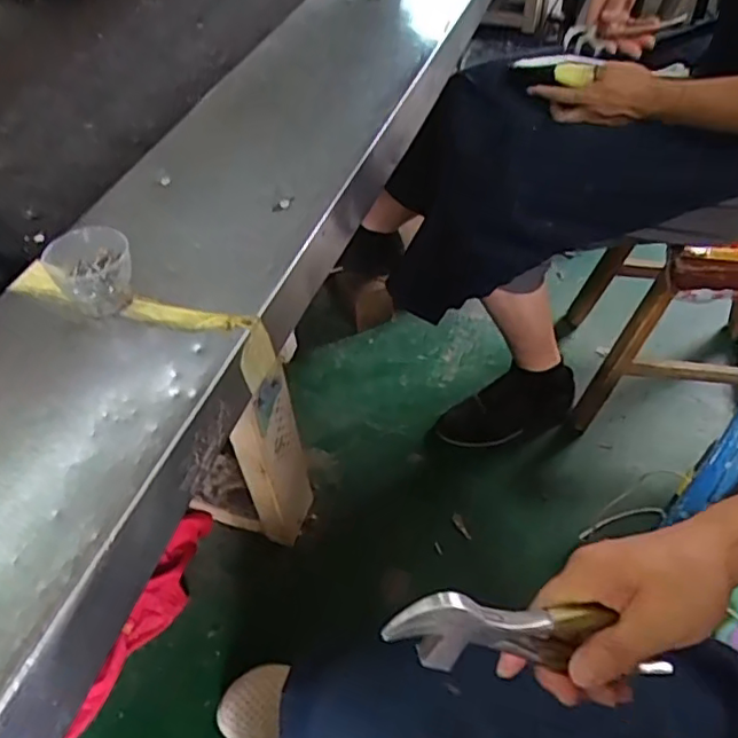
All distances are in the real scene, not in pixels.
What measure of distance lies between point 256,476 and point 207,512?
0.734 feet

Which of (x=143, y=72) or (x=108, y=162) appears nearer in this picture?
(x=108, y=162)

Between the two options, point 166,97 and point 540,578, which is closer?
point 166,97

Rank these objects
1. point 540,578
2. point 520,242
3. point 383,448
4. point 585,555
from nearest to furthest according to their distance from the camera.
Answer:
1. point 585,555
2. point 520,242
3. point 540,578
4. point 383,448

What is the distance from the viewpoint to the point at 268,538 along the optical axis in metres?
1.115

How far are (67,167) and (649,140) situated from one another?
28.02 inches

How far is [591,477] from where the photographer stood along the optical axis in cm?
121.6

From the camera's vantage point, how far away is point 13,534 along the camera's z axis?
1.379 feet

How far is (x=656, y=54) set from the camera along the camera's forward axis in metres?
0.955

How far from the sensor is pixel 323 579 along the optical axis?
3.652 ft

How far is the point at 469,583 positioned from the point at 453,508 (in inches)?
5.11

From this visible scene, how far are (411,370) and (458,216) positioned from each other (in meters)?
0.479

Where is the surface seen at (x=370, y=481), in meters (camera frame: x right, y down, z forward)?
(0.003, 0.209, 1.237)

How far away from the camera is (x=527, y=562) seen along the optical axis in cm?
111.2

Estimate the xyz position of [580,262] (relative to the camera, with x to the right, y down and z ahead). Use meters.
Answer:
(0.474, -0.237, 1.497)

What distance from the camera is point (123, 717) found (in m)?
0.994

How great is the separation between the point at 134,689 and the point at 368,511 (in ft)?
1.497

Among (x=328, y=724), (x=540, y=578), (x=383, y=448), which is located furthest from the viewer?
(x=383, y=448)

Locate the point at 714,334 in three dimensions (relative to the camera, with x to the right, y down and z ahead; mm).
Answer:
(736, -74, 1422)

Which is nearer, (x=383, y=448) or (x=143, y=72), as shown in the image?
(x=143, y=72)

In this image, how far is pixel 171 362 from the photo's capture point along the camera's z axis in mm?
503

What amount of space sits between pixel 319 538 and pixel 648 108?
823 millimetres

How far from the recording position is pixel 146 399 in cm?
48.3
